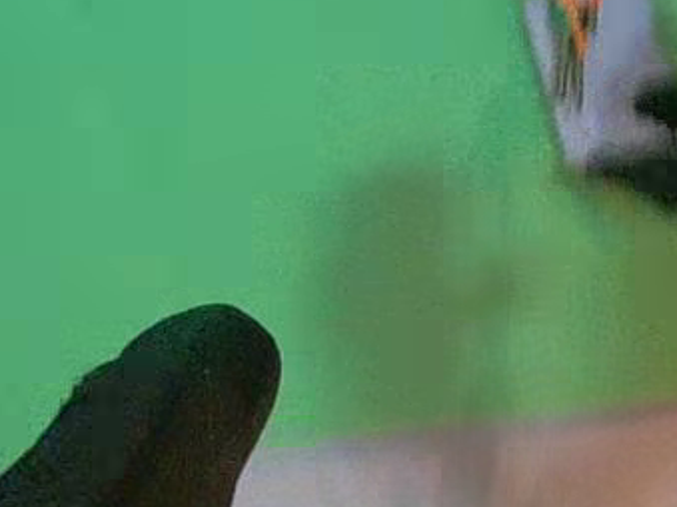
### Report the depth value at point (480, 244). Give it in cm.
38.6 centimetres

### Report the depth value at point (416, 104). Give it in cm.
35.0 centimetres

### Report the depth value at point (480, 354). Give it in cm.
42.0 centimetres

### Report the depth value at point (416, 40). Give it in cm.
33.6 centimetres

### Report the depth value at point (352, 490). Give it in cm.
47.1 centimetres

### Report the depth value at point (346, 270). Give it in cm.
39.4 centimetres

